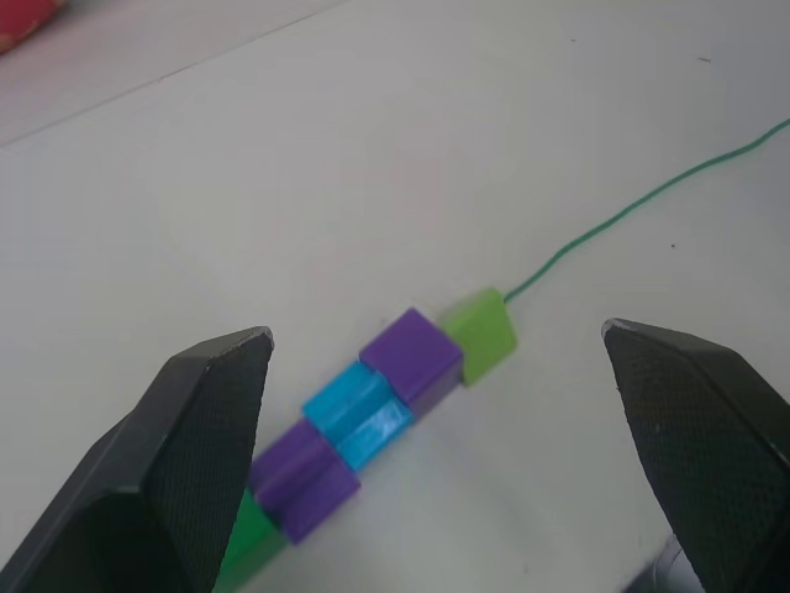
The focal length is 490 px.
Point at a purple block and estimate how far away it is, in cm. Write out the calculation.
Location: (417, 358)
Opposite edges: (386, 330), (447, 392)
Apparent size = sqrt((447 - 386)^2 + (392 - 330)^2) = 87 px
Actual size ≈ 3.3 cm
Depth = focal length * actual size / apparent size = 490 * 3.3 / 87 = 18.6 cm
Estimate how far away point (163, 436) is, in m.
0.061
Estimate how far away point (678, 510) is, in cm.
7.6
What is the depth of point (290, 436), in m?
0.165
